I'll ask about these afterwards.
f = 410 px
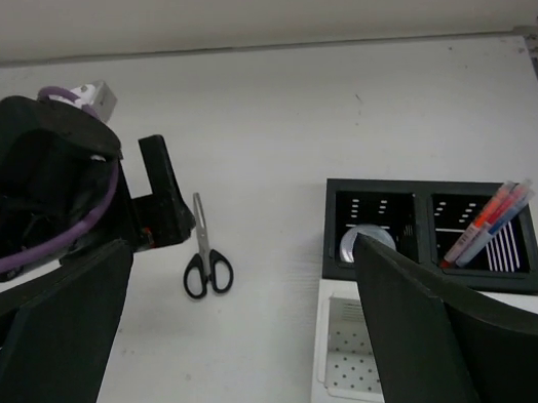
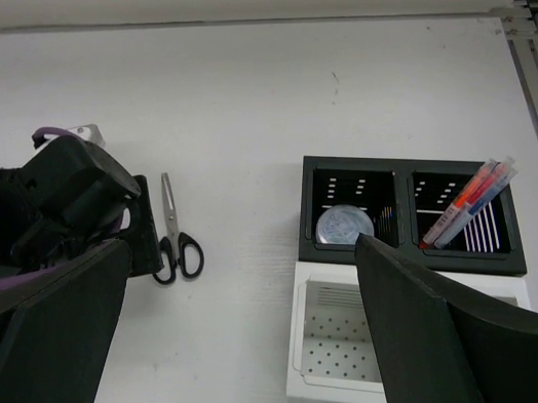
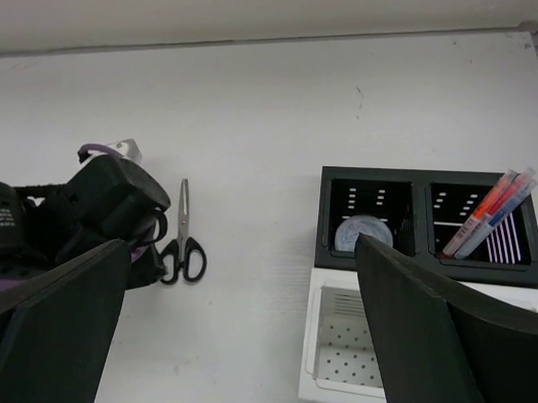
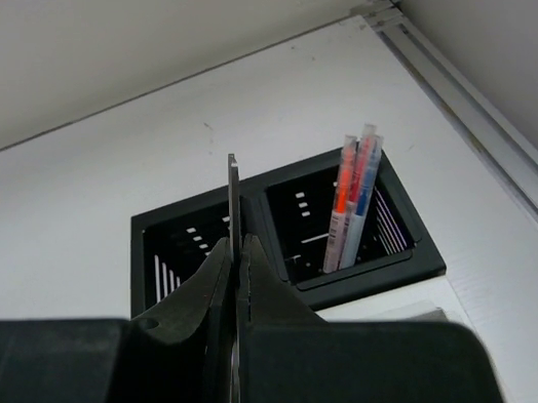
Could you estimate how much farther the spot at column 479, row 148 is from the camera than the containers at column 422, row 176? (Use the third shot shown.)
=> 0.157 m
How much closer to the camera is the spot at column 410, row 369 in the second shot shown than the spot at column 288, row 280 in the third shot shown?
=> 0.391 m
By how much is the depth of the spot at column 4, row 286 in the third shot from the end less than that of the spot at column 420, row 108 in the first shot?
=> 0.379 m
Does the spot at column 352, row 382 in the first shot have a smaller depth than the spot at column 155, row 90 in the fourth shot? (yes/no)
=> Yes
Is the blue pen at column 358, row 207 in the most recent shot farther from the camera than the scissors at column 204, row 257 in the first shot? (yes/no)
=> No
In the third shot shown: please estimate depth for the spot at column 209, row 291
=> 0.497 m
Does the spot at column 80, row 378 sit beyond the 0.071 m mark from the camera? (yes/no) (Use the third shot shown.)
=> Yes
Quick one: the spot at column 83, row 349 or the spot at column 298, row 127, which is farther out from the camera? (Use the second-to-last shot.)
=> The spot at column 298, row 127
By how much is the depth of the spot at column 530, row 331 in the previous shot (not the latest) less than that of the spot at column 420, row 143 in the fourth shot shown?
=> 0.372 m
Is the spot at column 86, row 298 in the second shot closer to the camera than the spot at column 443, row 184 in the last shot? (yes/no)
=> Yes
